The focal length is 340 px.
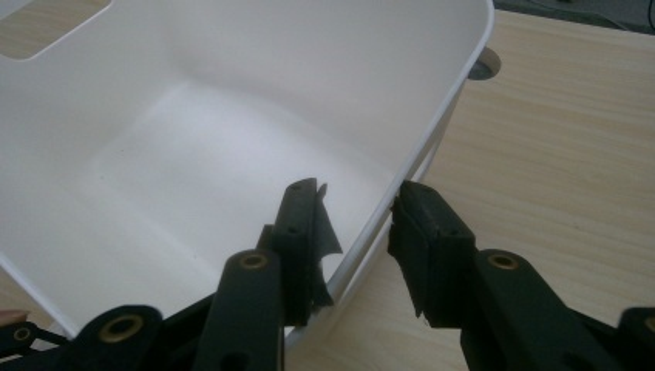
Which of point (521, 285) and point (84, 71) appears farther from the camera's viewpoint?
point (84, 71)

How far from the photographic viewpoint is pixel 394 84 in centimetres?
22.0

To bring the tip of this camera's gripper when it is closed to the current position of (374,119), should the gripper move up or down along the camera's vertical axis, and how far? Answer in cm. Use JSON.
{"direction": "up", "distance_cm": 5.4}

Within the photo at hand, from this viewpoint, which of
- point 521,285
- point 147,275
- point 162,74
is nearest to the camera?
point 521,285

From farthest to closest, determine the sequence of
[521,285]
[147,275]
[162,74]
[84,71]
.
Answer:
[162,74] > [84,71] > [147,275] > [521,285]

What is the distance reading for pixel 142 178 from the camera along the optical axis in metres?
0.269

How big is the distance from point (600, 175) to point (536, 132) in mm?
55

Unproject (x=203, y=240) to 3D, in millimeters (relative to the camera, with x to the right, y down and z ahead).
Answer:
(-89, 40, 242)

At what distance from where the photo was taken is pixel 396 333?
0.694 feet

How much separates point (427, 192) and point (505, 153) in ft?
0.706

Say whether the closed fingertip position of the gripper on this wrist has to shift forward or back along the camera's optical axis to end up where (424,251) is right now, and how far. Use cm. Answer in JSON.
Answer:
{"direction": "back", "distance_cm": 3.6}

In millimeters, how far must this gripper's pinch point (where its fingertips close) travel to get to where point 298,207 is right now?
30

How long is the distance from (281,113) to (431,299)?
0.237 meters

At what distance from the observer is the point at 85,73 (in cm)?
24.7

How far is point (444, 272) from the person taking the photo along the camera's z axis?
7.3cm

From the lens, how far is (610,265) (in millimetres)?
225

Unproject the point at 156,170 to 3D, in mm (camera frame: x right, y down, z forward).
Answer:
(-138, -12, 271)

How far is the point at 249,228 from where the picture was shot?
244mm

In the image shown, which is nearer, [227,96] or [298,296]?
[298,296]

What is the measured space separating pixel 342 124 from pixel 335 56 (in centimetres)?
5.2

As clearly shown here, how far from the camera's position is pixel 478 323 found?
6.7 centimetres

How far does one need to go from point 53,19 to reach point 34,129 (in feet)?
0.766

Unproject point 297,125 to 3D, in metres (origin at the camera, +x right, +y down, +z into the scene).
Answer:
(-0.025, -0.049, 0.281)

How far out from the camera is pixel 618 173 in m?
0.256

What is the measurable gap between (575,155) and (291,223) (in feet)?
0.919

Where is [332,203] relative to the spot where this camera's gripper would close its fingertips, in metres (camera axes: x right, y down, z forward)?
(-0.004, 0.007, 0.136)
